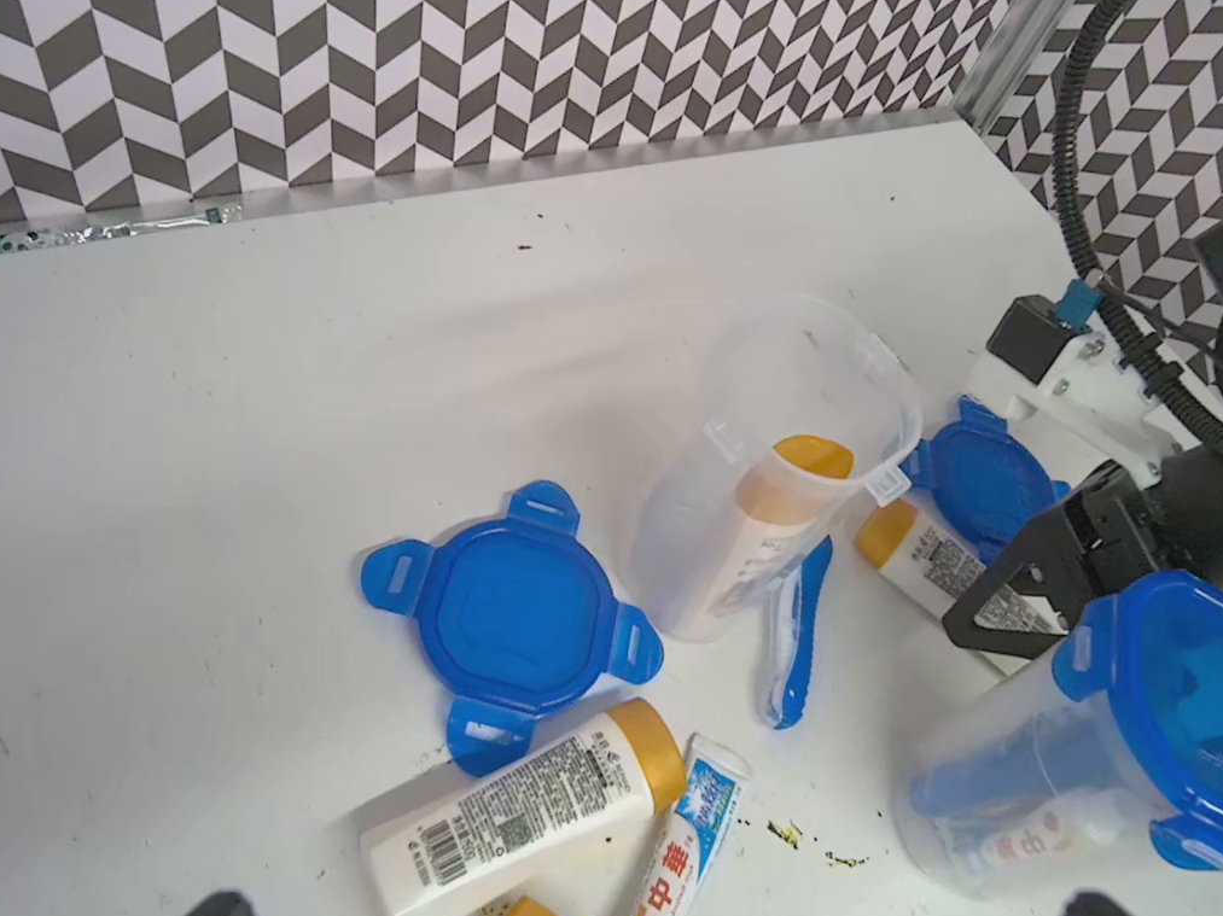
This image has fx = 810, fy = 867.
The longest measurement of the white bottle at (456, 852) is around 12 cm.
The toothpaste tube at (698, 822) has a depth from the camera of 33 cm.
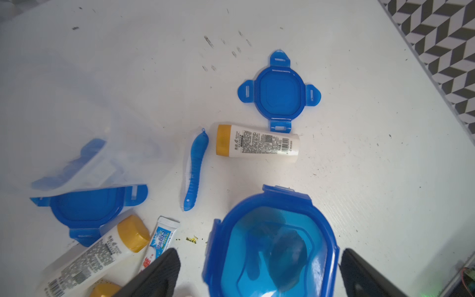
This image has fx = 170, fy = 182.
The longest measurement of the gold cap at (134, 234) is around 4 cm.
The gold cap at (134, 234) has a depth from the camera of 20 cm.
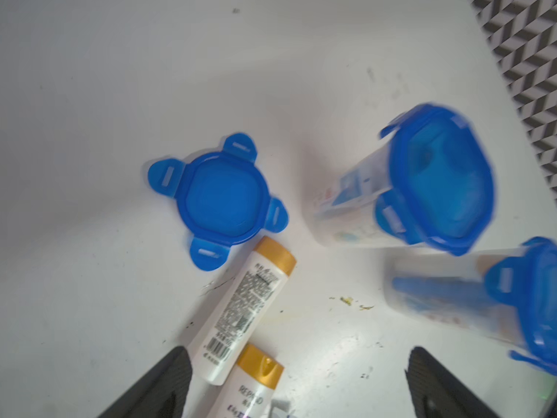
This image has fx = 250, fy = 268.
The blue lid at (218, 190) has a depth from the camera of 24 cm.
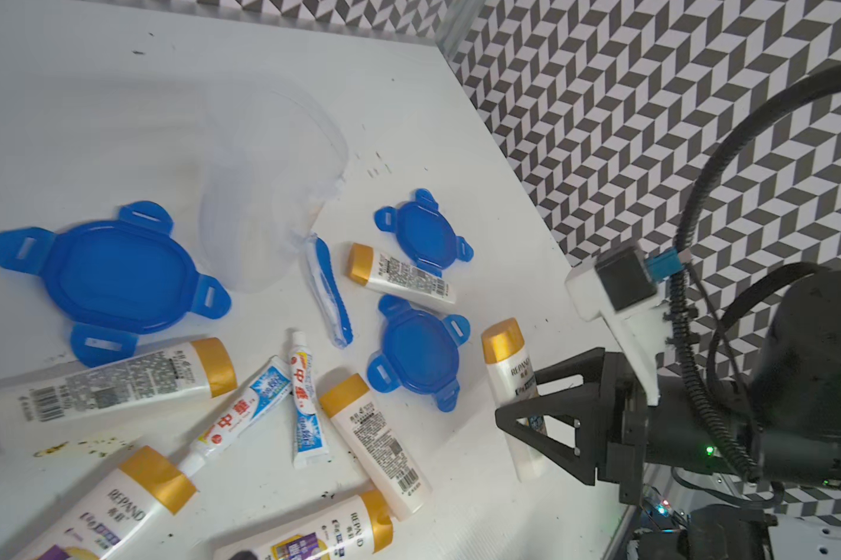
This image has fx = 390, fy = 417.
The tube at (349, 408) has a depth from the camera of 33 cm.
